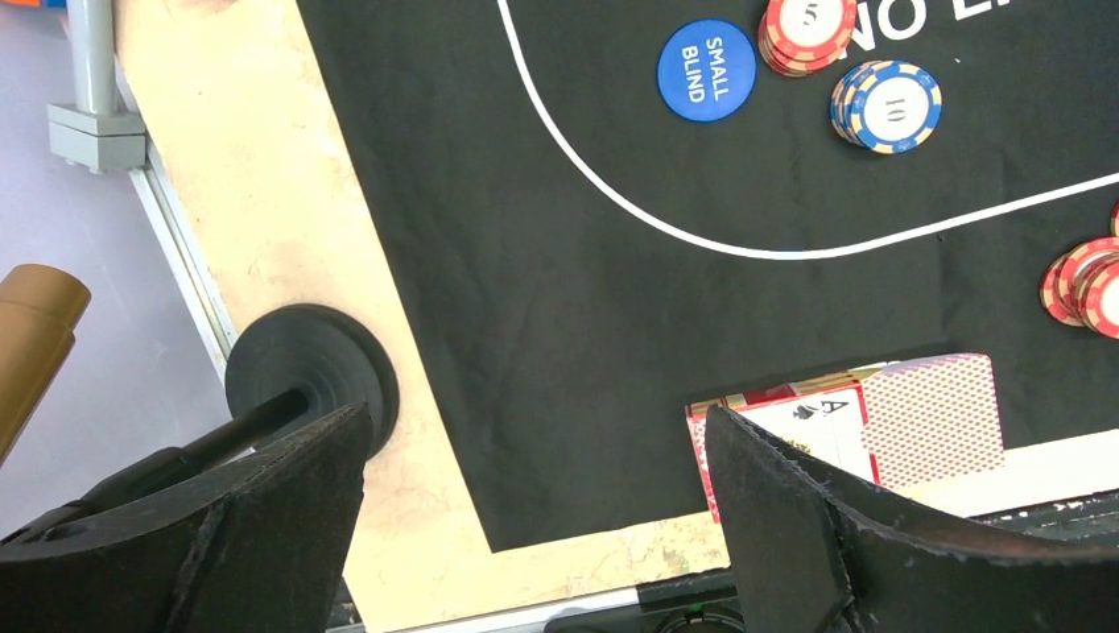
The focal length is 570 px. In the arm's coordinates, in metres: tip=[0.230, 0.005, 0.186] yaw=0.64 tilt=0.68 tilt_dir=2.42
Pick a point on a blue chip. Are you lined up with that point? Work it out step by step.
Blue chip: pixel (709, 62)
Where the gripper would land if lowered straight down: (602, 308)
Gap right in the picture: about 0.052 m
Gap up in the picture: about 0.127 m
Picture right, in the arm's axes = (cos(yaw), sin(yaw)) = (cos(0.64), sin(0.64)) = (0.802, 0.597)
Picture up, in the arm's axes = (-sin(yaw), cos(yaw)) = (-0.597, 0.802)
Move = gap right * picture right + gap up * picture up = 0.052 * (0.802, 0.597) + 0.127 * (-0.597, 0.802) = (-0.034, 0.133) m
Target = tip + move = (0.230, 0.005) + (-0.034, 0.133) = (0.196, 0.138) m
Length of the move = sqrt((-0.034)^2 + 0.133^2) = 0.137 m
Lined up (within 0.02 m)? 0.137 >= 0.02, so no
